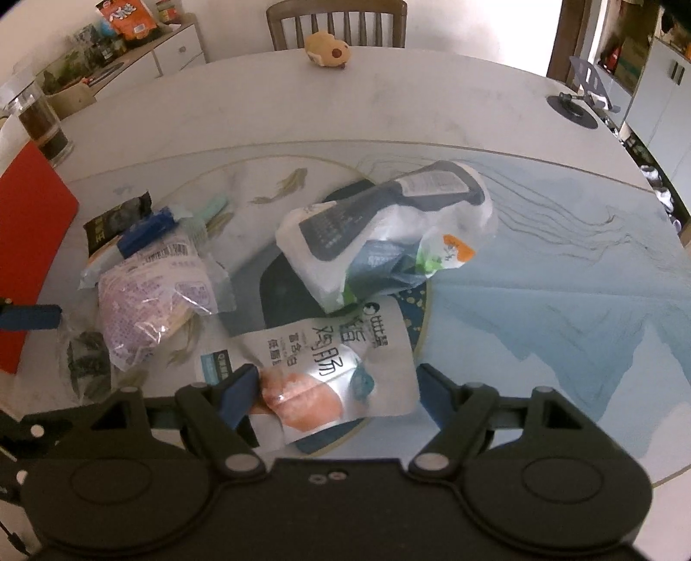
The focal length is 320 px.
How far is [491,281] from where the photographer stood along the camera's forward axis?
7.14 inches

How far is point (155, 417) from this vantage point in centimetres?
7.5

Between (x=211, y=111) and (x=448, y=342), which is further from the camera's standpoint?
(x=211, y=111)

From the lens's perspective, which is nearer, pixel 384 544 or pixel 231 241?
pixel 384 544

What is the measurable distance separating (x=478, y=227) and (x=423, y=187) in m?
0.035

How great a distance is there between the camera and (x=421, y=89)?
0.305 m

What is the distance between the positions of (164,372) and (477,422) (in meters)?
0.167

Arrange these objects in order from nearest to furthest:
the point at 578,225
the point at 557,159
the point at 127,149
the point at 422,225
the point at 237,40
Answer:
the point at 422,225
the point at 578,225
the point at 557,159
the point at 127,149
the point at 237,40

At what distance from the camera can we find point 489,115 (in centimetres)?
27.5

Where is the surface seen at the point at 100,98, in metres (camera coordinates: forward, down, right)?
(0.484, -0.454, -0.547)

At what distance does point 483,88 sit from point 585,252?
25.6cm

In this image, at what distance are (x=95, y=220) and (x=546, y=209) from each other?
1.164 feet

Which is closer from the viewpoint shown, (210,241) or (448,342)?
(448,342)

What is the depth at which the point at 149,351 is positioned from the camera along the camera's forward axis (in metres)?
0.156

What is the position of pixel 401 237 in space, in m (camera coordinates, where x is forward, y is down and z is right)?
(0.143, -0.026, 0.029)

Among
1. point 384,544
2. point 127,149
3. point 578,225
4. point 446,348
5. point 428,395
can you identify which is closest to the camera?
point 384,544

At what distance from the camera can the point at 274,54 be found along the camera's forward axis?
401mm

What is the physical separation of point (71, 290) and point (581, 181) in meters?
0.468

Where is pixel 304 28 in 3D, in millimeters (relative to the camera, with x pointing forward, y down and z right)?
(778, -866, -108)

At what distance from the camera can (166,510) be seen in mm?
40

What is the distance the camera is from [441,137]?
0.833ft

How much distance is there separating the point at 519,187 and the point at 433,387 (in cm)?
20.0

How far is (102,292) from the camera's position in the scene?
0.492ft
